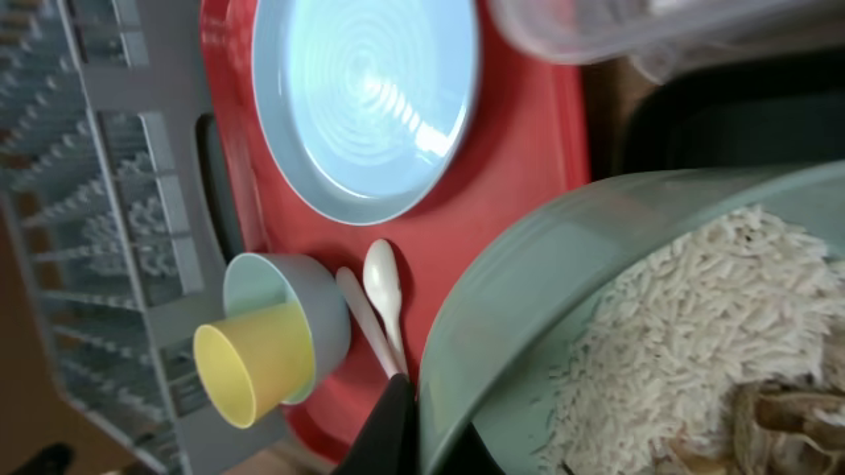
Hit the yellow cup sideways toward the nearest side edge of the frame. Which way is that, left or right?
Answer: left
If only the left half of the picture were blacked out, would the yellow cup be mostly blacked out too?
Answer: yes
